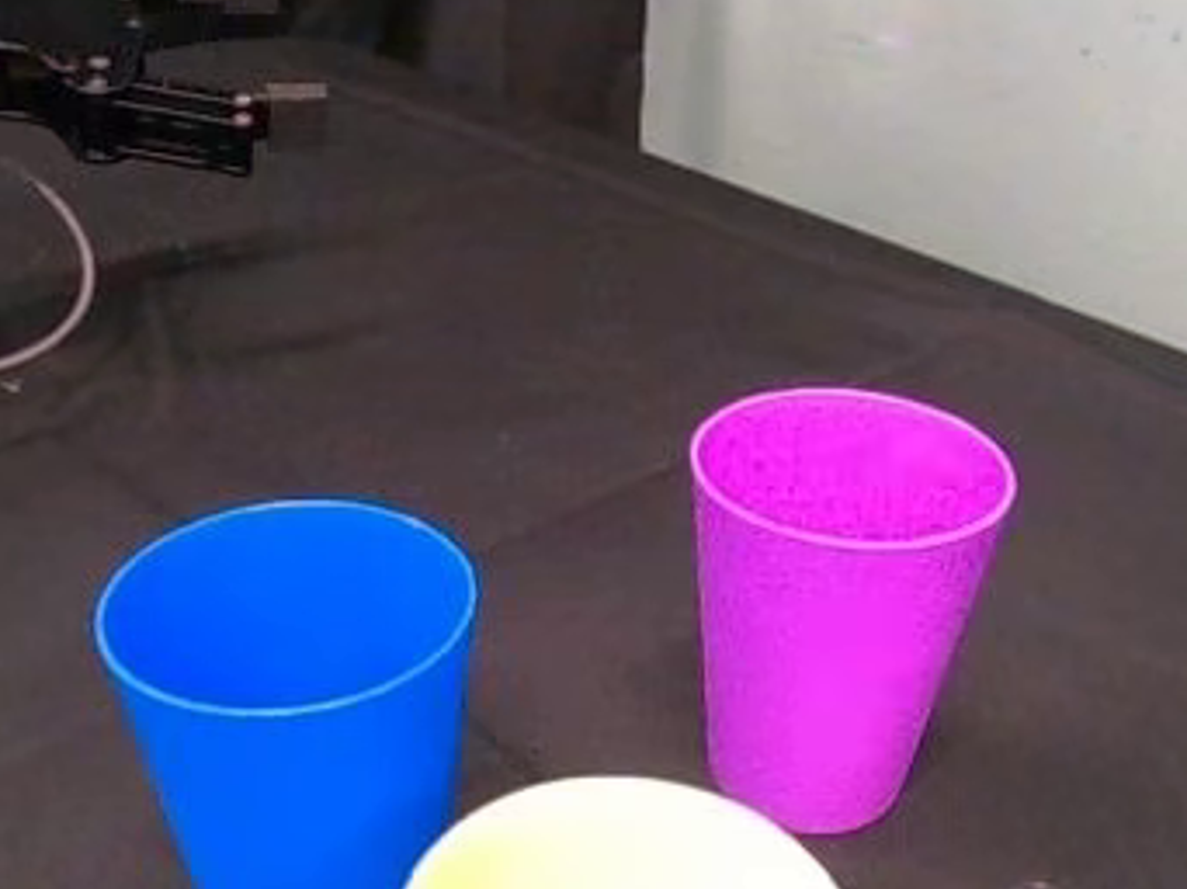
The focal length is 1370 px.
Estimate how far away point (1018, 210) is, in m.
0.84
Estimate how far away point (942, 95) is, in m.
0.86
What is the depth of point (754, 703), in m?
0.28
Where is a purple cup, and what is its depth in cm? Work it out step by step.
Position in the image: (852, 508)
Opposite edges: (853, 390), (853, 828)
Size in the image = 828 − 390 = 438 px
Real size ≈ 9.6 cm
Depth = focal length × real size ÷ size in the image = 1370 × 9.6 ÷ 438 = 30.0 cm
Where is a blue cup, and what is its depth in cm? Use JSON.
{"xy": [282, 640], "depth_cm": 26.9}
